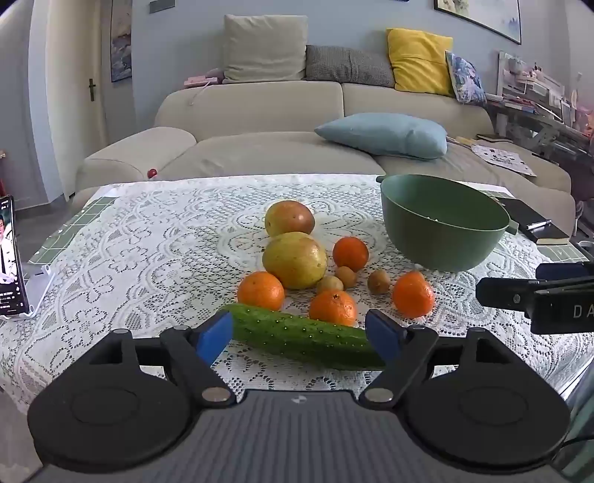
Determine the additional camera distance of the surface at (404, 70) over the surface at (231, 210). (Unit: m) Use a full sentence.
Measured from the camera, the surface at (404, 70) sits behind the surface at (231, 210) by 0.707 m.

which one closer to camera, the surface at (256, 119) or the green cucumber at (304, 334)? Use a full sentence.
Depth-wise, of the surface at (256, 119) and the green cucumber at (304, 334), the nearer is the green cucumber at (304, 334).

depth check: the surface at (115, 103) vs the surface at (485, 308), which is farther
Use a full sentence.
Between the surface at (485, 308) and the surface at (115, 103), the one that lies farther from the camera is the surface at (115, 103).

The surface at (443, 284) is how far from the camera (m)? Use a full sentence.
The surface at (443, 284) has a depth from the camera of 0.312 m.

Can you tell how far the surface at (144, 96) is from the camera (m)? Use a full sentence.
The surface at (144, 96) sits 1.307 m from the camera.

